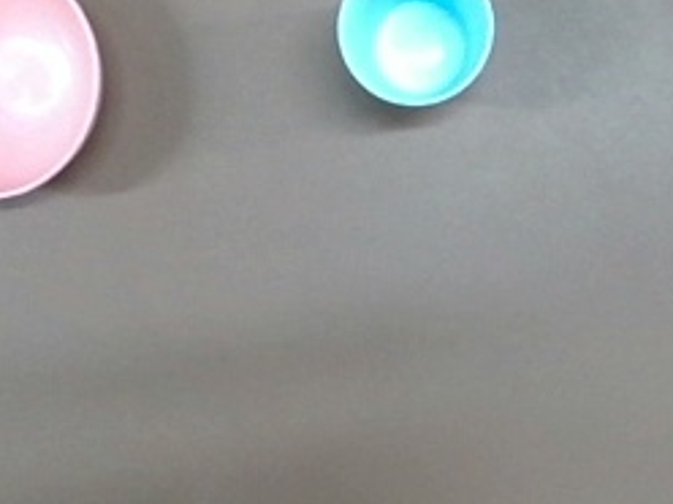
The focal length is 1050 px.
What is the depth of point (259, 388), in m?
0.627
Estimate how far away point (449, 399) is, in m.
0.621
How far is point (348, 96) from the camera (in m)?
0.605
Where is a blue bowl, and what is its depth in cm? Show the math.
Pixel: (416, 28)
Opposite edges: (337, 28), (492, 28)
Size in the image = 492 - 337 = 155 px
Real size: about 8.2 cm
Distance from the camera = focal length * real size / size in the image = 1050 * 8.2 / 155 = 55.5 cm
